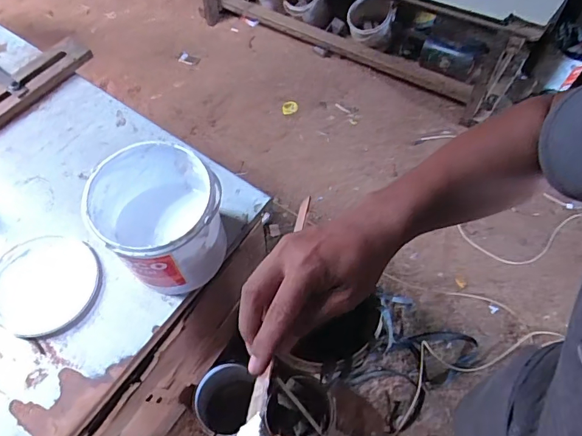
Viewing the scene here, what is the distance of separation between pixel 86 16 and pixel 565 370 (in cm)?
281.4

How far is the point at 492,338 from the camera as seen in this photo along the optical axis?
1352 mm

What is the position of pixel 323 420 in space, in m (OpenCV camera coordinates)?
(0.083, 0.513, 1.127)

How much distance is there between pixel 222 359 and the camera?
1.19 m

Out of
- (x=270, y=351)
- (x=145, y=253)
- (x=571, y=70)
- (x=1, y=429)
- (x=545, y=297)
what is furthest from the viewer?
(x=571, y=70)

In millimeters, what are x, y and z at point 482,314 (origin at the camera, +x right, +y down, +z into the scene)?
(601, 303, 1393)

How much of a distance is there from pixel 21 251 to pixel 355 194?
3.870 ft

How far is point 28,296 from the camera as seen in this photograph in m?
0.73

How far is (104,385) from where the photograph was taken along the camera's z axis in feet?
2.23

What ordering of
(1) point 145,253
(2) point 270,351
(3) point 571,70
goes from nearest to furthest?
1. (2) point 270,351
2. (1) point 145,253
3. (3) point 571,70

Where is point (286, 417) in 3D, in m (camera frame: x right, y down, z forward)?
(-0.011, 0.501, 1.116)

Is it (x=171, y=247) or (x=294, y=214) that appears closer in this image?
(x=171, y=247)

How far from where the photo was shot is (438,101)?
169.2 centimetres

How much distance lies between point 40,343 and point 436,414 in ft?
3.48

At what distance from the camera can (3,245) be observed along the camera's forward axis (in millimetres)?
771

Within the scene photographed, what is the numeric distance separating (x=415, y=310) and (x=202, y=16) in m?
1.71

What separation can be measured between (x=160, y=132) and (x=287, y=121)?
1.04m

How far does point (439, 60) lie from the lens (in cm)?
161.4

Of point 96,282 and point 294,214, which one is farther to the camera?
point 294,214

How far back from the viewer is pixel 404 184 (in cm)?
41.9

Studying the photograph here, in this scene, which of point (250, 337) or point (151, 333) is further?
point (151, 333)

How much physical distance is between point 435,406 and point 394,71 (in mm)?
1265

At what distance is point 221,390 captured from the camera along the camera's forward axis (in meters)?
1.18
